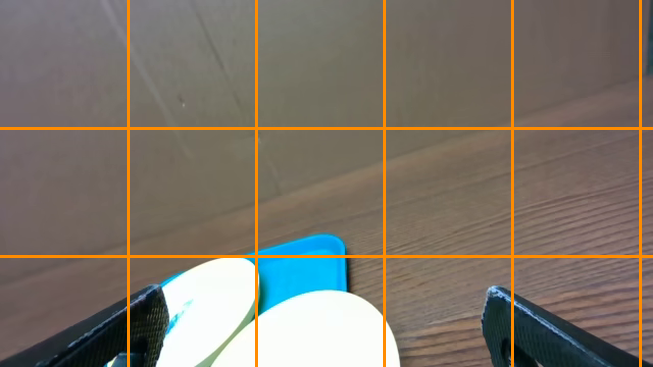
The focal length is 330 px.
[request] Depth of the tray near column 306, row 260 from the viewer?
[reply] 42.3 cm
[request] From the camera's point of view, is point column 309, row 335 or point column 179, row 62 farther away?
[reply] point column 179, row 62
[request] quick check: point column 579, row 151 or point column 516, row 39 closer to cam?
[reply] point column 579, row 151
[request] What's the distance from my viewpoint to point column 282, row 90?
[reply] 57.4 cm
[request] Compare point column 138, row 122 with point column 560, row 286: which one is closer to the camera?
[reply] point column 560, row 286
